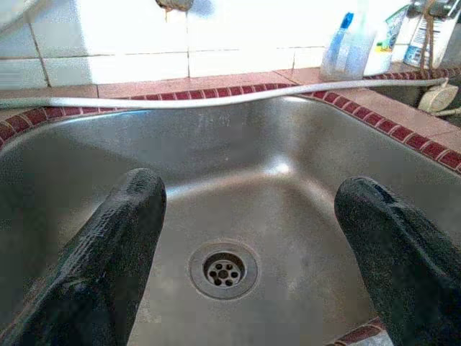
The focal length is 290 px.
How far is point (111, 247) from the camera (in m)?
0.06
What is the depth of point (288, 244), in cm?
37.8
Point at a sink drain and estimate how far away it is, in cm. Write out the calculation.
Location: (223, 268)
Edges: (190, 271), (256, 271)
Size in pixels = 256 - 190 = 66 px
Physical size ≈ 7.8 cm
Distance from the camera = focal length × physical size / size in pixels = 290 × 7.8 / 66 = 34.3 cm
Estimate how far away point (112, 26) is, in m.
0.36
